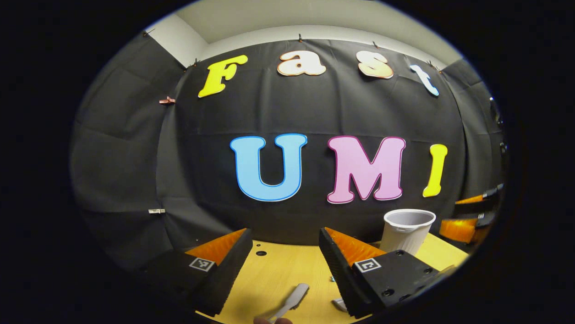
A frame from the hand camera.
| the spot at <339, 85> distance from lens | 0.549 m. |
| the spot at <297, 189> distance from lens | 0.583 m. |
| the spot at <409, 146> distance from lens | 0.520 m. |
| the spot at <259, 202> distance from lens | 0.610 m. |
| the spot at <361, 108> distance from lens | 0.543 m. |
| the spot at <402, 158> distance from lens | 0.529 m. |
